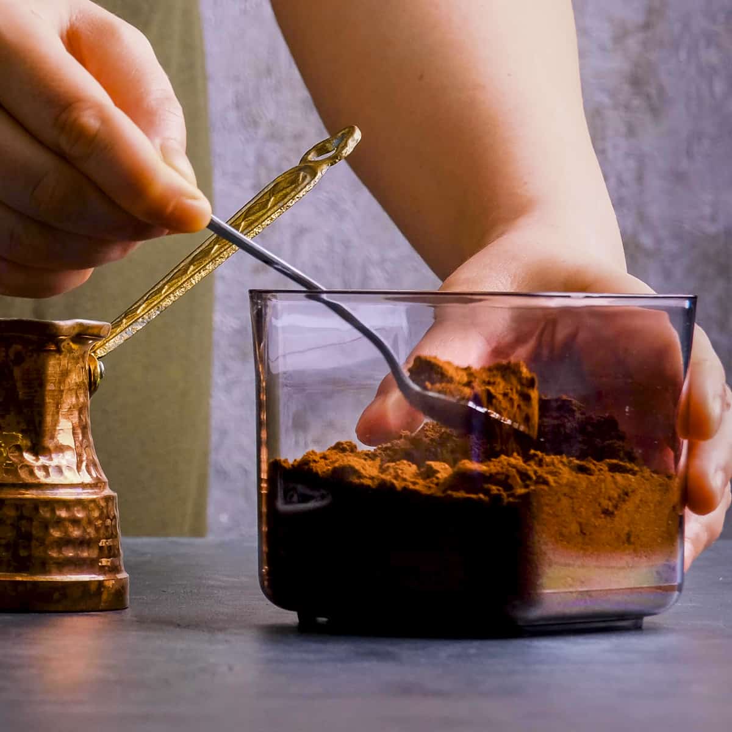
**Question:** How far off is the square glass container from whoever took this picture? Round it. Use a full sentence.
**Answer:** The square glass container lies at roughly 58 cm from the camera.

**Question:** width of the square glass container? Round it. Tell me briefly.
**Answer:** The square glass container is roughly 13 cm across.

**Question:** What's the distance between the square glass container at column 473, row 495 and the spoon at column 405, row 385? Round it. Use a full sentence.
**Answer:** Taking depth into account, the square glass container at column 473, row 495 and the spoon at column 405, row 385 are 4 cm apart.

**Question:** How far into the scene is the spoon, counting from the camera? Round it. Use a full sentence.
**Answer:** Relative to the camera, the spoon sits at a depth of 59 cm.

